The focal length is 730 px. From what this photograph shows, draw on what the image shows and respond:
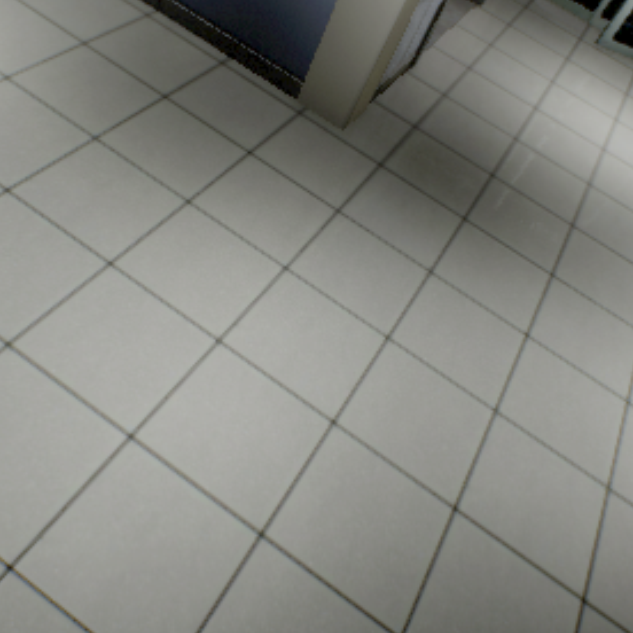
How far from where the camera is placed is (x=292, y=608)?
7.17ft

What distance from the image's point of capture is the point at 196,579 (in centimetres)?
214

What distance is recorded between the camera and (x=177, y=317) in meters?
2.66

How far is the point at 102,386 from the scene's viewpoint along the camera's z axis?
239 cm

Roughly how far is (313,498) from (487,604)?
2.08 ft

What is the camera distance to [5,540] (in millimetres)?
2015

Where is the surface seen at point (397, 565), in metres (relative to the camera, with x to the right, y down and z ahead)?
(0.25, 0.77, 2.39)

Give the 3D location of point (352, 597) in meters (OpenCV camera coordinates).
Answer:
(0.10, 0.82, 2.27)

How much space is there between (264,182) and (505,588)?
189cm

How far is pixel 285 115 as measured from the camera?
3666mm

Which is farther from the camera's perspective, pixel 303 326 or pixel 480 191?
pixel 480 191

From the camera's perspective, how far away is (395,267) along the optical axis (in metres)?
3.25

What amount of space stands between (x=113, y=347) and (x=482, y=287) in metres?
1.71

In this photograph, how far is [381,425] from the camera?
2.70 meters

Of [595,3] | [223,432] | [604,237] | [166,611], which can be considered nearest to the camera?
[166,611]

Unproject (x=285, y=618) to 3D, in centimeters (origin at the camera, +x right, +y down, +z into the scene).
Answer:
(-9, 84, 216)

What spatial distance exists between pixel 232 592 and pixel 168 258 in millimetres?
1249

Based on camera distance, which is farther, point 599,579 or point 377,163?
point 377,163

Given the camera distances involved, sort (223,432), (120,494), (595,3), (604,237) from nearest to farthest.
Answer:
(120,494) < (223,432) < (604,237) < (595,3)

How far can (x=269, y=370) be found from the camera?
8.74 ft

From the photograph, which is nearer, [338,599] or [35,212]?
[338,599]

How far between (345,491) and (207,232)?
3.84 feet

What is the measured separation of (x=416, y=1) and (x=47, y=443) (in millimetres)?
2581
